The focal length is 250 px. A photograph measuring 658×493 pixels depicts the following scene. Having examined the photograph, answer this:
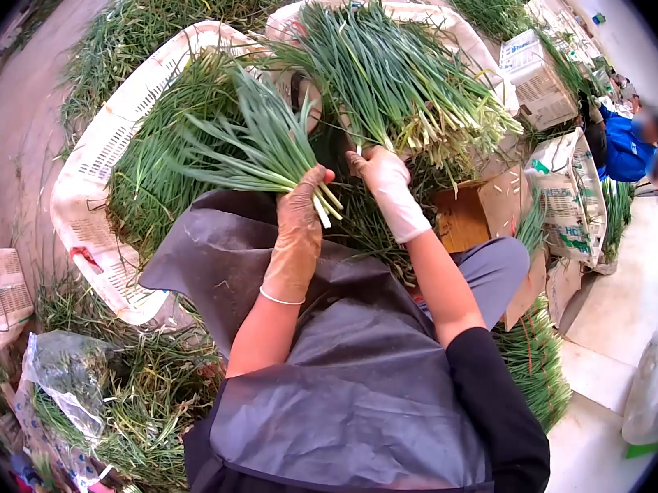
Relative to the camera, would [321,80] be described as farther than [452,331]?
Yes

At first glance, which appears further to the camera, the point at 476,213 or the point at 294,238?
the point at 476,213

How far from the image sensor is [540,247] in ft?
2.173

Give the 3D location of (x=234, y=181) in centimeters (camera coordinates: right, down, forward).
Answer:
(-13.9, -9.6, 34.5)

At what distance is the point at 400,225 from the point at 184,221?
31.3 cm

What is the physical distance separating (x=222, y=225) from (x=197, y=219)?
0.036 m

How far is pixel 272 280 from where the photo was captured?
331mm

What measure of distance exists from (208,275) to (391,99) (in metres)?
0.451

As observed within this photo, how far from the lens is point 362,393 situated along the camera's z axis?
22.0cm

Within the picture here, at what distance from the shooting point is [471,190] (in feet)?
2.238

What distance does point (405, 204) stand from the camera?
380 mm

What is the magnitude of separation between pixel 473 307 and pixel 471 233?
1.626 feet

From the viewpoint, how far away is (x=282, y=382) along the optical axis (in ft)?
0.780

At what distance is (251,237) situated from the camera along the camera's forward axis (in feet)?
1.178

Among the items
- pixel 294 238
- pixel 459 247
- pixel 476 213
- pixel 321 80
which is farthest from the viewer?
pixel 459 247

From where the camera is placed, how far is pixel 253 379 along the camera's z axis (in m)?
0.240

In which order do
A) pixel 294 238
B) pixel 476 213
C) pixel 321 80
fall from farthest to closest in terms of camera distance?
pixel 476 213, pixel 321 80, pixel 294 238

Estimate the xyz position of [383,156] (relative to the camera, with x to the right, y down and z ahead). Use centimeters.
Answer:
(9.1, -14.9, 39.4)

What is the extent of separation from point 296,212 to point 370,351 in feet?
0.685

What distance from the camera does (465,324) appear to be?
0.333 metres

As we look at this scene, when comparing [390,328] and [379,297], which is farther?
[379,297]

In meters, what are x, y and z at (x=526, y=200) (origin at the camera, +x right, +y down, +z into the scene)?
(0.665, -0.156, 0.646)

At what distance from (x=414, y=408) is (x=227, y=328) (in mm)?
289
